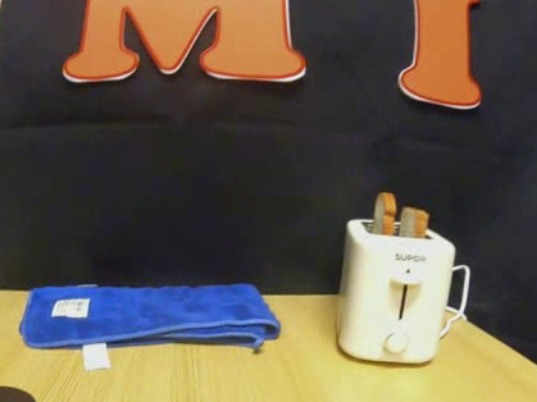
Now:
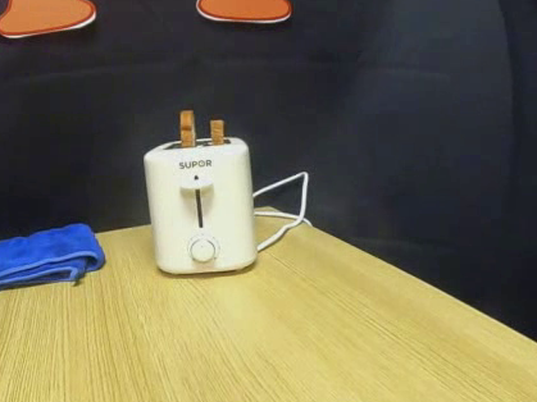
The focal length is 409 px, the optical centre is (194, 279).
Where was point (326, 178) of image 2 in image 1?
[483, 274]
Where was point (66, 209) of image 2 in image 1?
[227, 263]
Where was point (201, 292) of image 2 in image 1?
[388, 382]
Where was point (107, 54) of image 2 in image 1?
[305, 114]
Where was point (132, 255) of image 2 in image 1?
[303, 327]
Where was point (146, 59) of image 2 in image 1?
[346, 127]
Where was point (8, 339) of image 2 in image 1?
out of view
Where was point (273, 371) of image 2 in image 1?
out of view
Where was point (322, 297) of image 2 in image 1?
[497, 401]
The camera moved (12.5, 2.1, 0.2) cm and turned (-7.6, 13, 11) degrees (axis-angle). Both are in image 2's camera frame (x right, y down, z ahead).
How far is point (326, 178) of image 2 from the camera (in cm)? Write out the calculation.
Same point in image 1: (483, 274)
Lens distortion: too large to triangulate
Estimated depth ~ 76.7 cm
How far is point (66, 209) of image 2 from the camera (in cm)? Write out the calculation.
Same point in image 1: (227, 263)
Lens distortion: too large to triangulate
Estimated depth ~ 66.2 cm
